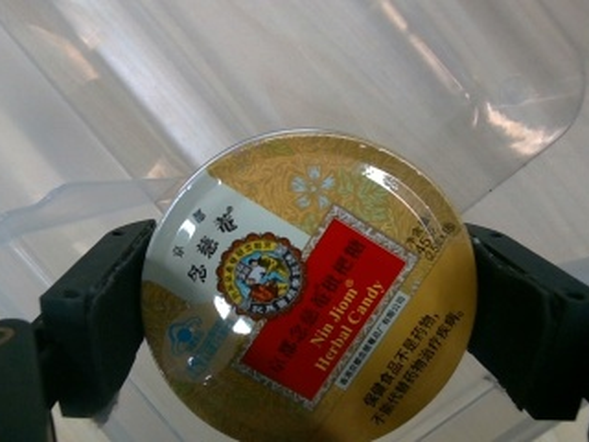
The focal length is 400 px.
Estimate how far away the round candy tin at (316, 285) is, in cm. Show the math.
True size ≈ 6.0 cm
Endpoints: (144, 285), (475, 285)
Size in pixels = 475 - 144 = 331 px
Depth = focal length · true size / size in pixels = 400 · 6.0 / 331 = 7.3 cm
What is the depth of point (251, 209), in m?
0.068
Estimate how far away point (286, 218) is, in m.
0.068
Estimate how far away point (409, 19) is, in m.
0.164
